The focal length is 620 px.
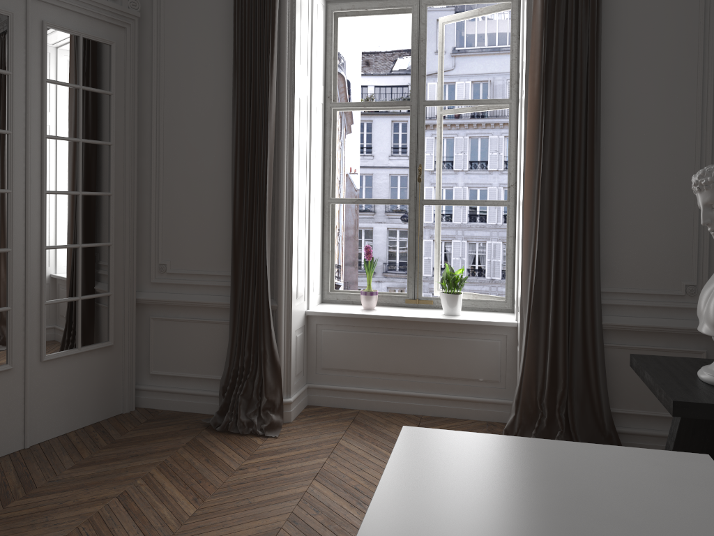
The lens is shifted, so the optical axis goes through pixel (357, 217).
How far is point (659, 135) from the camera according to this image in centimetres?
362

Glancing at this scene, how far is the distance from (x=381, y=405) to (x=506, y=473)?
110 inches

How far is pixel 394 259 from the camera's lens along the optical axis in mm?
7535

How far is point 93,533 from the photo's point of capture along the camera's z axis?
8.88 ft

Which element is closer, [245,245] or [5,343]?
[5,343]

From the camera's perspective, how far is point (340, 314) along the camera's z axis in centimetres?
437

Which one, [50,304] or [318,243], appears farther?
[318,243]

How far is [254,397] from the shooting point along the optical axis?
4022 millimetres

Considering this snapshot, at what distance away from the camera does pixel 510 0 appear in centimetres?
442

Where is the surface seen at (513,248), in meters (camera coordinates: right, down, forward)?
(1.13, 0.22, 4.47)

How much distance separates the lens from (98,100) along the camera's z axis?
4.01 meters

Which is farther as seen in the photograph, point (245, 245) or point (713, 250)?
point (245, 245)

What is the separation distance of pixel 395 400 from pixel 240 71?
2.50 metres

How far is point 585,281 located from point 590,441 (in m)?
0.92

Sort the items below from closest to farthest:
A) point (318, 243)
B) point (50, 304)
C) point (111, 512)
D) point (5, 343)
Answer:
point (111, 512), point (5, 343), point (50, 304), point (318, 243)

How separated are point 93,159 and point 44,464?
1.83 metres

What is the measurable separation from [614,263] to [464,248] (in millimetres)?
3709

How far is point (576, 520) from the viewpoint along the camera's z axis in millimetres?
1403

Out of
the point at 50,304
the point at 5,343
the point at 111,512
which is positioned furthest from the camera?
the point at 50,304

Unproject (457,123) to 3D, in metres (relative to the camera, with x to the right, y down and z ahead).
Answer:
(1.20, -1.13, 7.38)

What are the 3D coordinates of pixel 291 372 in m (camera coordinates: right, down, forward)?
(-0.44, 1.04, 4.15)

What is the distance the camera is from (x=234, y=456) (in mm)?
3554

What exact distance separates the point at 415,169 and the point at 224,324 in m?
1.77
